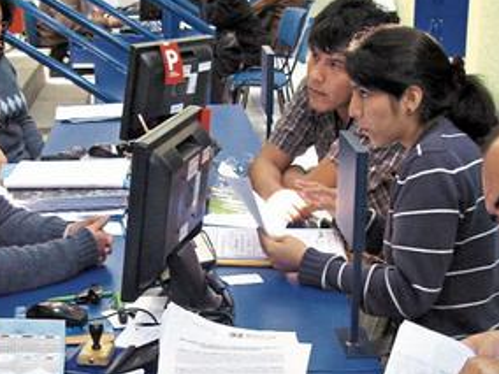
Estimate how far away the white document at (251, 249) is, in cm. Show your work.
Opposite edges: (211, 243), (342, 243)
Real size ≈ 34.2 cm
Size in pixels = 342 - 211 = 131 px
Focal length ≈ 970 px
Depth = focal length * real size / size in pixels = 970 * 34.2 / 131 = 253.2 cm
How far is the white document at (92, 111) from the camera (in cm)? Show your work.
Opposite edges: (54, 114), (122, 111)
Real size ≈ 30.2 cm
Size in pixels = sqrt((122 - 54)^2 + (114 - 111)^2) = 68 px
Depth = focal length * real size / size in pixels = 970 * 30.2 / 68 = 430.8 cm
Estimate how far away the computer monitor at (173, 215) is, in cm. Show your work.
Opposite edges: (203, 108), (122, 300)
Real size ≈ 39.7 cm
Size in pixels = sqrt((203 - 122)^2 + (300 - 108)^2) = 208 px
Depth = focal length * real size / size in pixels = 970 * 39.7 / 208 = 185.1 cm
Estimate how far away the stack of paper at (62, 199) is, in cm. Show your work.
Opposite edges: (15, 201), (127, 201)
Real size ≈ 34.1 cm
Size in pixels = 127 - 15 = 112 px
Depth = focal length * real size / size in pixels = 970 * 34.1 / 112 = 295.3 cm
